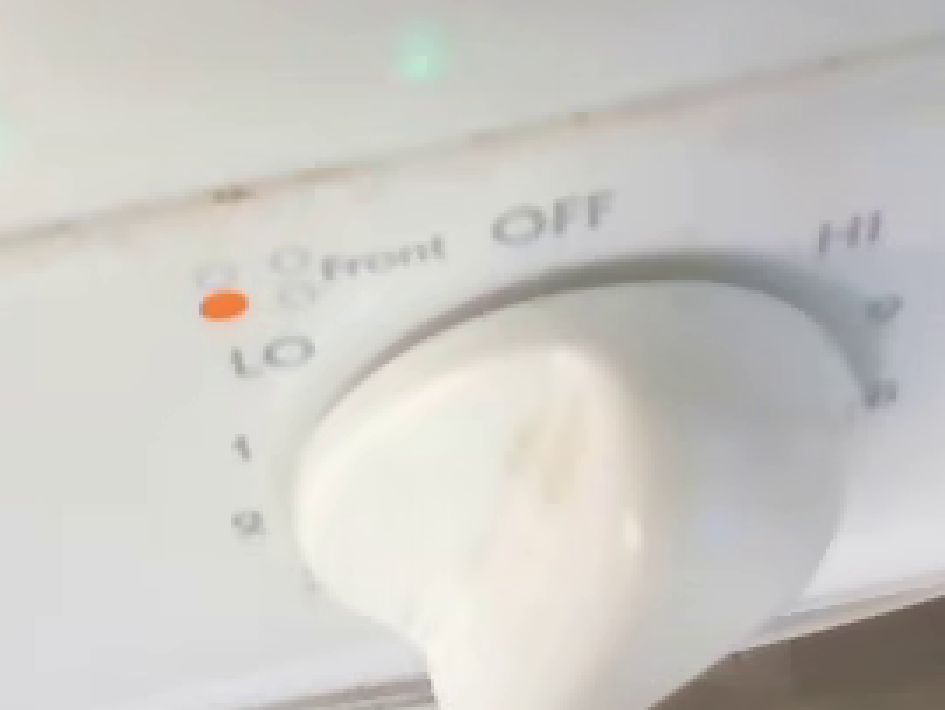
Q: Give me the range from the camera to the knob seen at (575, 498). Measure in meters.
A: approximately 0.163 meters
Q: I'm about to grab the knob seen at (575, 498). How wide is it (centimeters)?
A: approximately 4.8 centimeters
